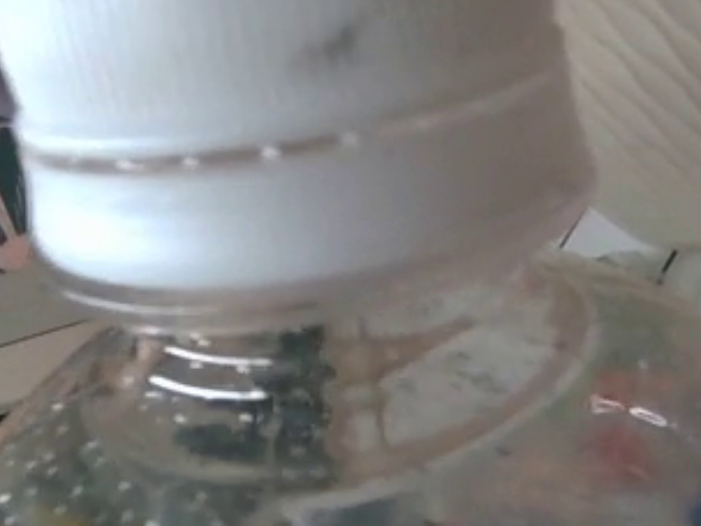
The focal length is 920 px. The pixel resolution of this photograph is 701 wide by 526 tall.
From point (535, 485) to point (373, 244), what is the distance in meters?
0.022

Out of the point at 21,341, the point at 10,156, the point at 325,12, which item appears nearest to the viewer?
the point at 325,12

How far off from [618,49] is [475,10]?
35.2 centimetres

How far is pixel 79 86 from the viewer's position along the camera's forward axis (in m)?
0.068

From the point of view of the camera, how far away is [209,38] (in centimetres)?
6.3

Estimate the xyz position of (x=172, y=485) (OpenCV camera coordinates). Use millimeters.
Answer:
(-14, 17, 73)

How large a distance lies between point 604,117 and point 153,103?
38.9 cm

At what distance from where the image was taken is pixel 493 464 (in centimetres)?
7.0

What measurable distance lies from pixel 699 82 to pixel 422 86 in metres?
0.379

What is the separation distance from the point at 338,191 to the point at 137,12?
19 mm

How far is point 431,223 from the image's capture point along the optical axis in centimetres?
6.9

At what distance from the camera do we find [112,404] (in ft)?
0.258

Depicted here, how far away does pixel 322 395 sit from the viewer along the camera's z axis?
7.2 centimetres

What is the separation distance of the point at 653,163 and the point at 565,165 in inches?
15.62

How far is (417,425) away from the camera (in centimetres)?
7.1

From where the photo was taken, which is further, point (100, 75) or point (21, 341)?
point (21, 341)

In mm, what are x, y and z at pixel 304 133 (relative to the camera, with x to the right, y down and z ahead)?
(-3, -9, 65)

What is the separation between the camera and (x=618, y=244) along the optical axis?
1.869 ft

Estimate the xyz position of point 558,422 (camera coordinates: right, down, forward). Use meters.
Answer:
(0.017, 0.013, 0.073)

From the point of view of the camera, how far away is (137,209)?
2.73 inches

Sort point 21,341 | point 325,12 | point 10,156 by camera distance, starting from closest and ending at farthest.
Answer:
point 325,12 < point 21,341 < point 10,156

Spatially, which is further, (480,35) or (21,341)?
(21,341)

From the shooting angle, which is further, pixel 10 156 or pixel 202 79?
pixel 10 156
